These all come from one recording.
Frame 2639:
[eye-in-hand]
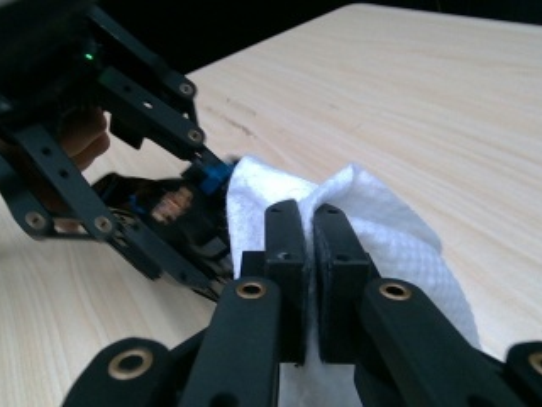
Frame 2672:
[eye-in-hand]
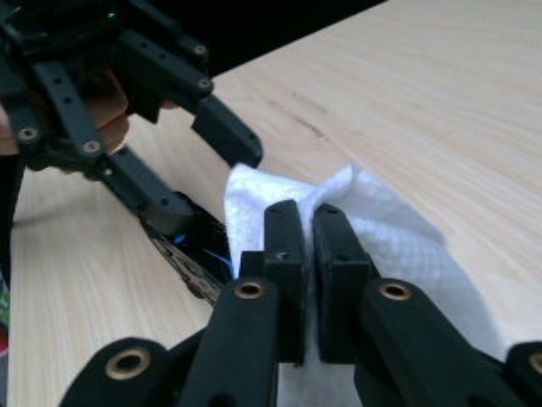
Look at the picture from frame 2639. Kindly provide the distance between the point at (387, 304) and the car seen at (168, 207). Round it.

10 cm

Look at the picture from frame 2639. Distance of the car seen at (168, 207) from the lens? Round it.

14 cm

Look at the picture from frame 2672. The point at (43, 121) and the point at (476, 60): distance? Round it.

36 cm

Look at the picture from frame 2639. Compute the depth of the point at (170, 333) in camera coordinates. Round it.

20 cm

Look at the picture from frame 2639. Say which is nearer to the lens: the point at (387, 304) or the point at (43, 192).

the point at (387, 304)

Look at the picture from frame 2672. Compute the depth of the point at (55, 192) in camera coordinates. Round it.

34 cm

